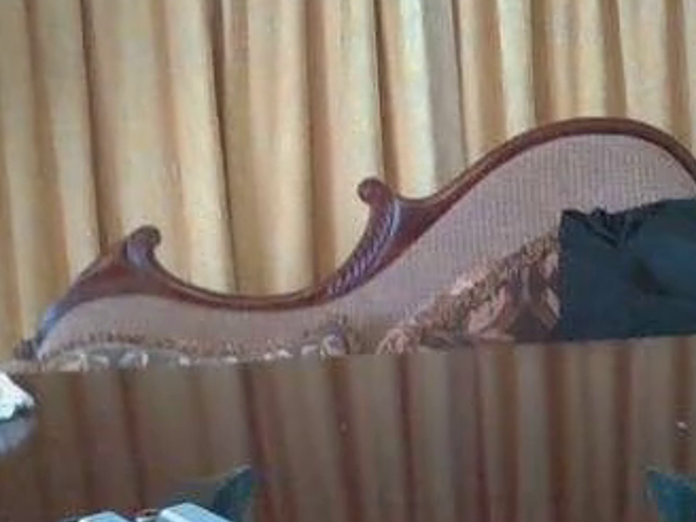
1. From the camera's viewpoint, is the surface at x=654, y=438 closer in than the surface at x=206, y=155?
yes
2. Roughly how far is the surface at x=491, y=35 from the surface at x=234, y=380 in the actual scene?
~1.92 metres
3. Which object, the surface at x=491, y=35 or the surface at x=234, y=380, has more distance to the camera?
the surface at x=491, y=35
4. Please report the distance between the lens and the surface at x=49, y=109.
~2.52 metres
